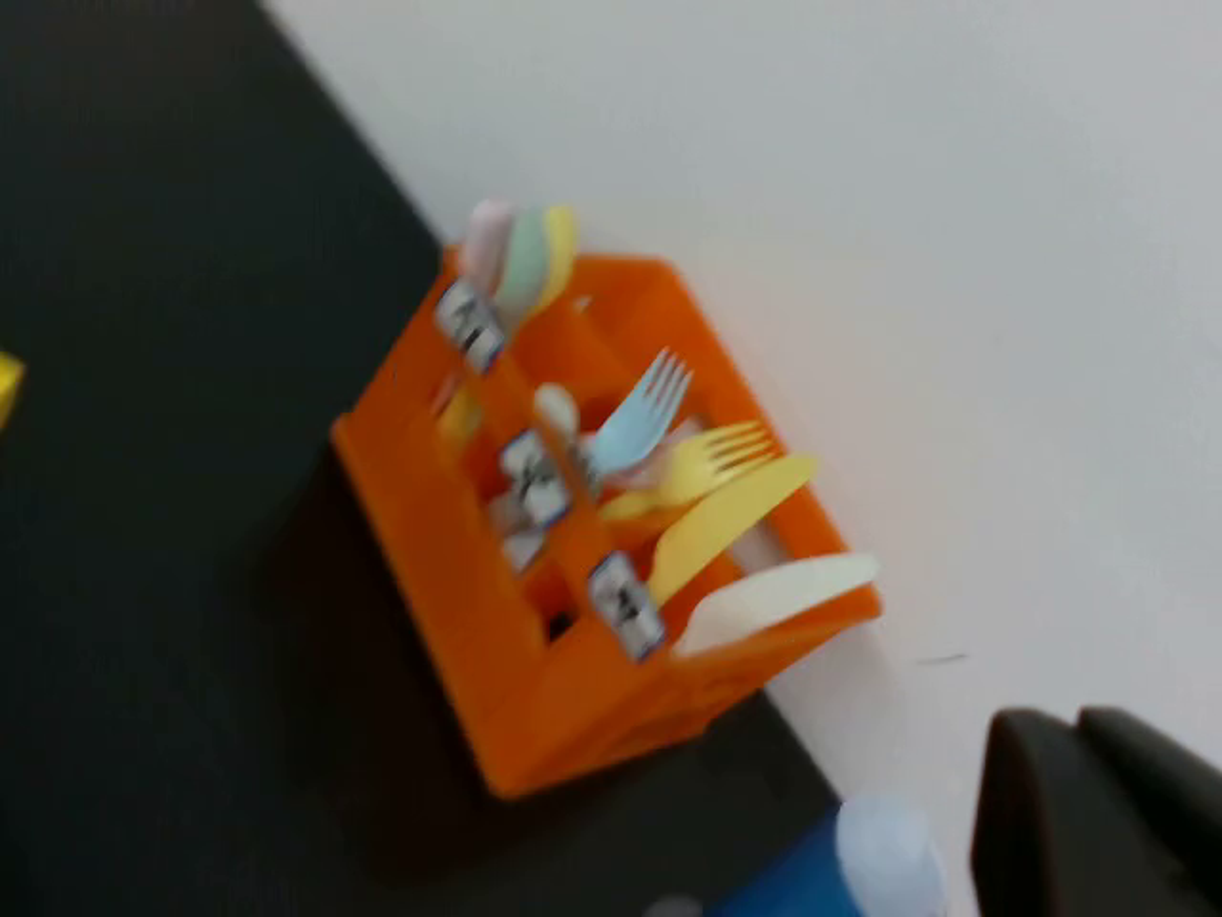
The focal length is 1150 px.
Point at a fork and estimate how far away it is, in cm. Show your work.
Pixel: (701, 463)
Opposite edges: (672, 450), (696, 498)
Size in the image = sqrt((696 - 672)^2 + (498 - 450)^2) = 54 px
Actual size: about 2.3 cm
Distance = focal length * actual size / size in the image = 1150 * 2.3 / 54 = 49.0 cm
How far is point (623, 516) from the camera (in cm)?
47.6
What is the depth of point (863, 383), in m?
0.55
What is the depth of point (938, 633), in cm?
55.7
